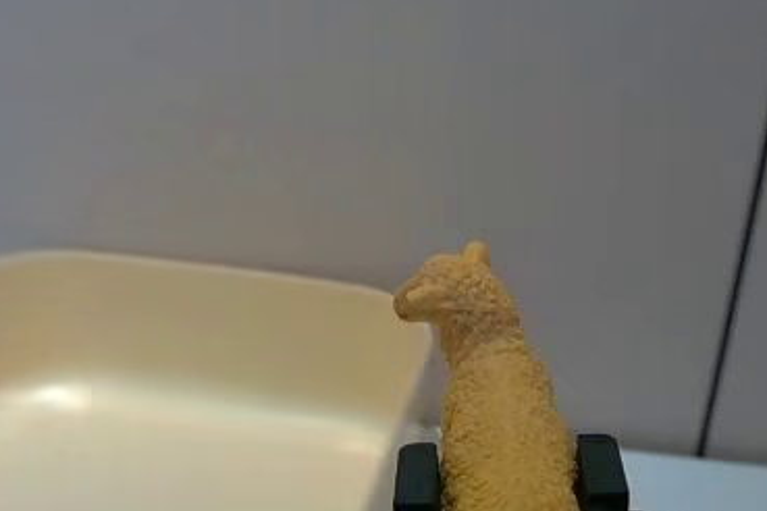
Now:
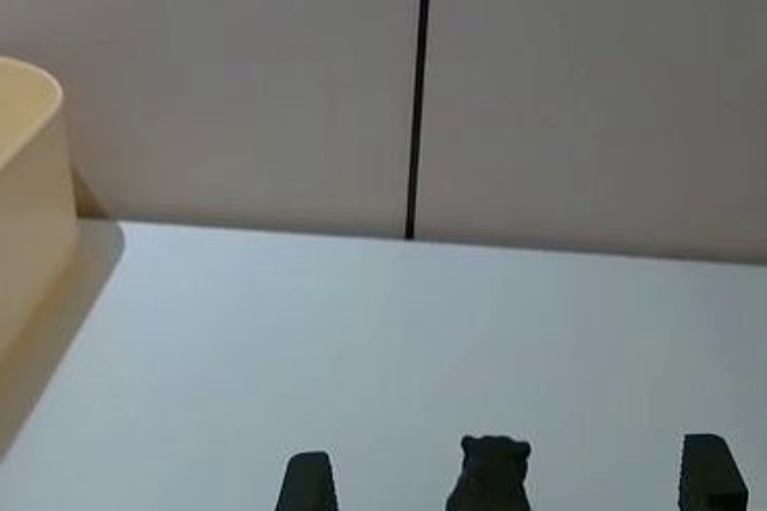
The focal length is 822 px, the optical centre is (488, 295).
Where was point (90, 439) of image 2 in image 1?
out of view
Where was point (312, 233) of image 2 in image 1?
hidden
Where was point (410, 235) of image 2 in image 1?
[702, 453]
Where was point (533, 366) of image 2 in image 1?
out of view
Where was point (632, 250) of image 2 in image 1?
out of view
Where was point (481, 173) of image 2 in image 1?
out of view
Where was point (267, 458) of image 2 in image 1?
out of view
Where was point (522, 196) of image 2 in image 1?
out of view
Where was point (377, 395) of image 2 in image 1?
out of view
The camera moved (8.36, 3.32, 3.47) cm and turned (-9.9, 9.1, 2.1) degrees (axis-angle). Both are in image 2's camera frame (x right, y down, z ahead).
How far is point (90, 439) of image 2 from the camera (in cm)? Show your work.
Match in image 1: out of view, so can't triangulate
Depth by eye ≈ 29.1 cm
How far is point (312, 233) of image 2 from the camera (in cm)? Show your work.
Match in image 1: hidden, so can't triangulate
Depth by eye ≈ 42.0 cm
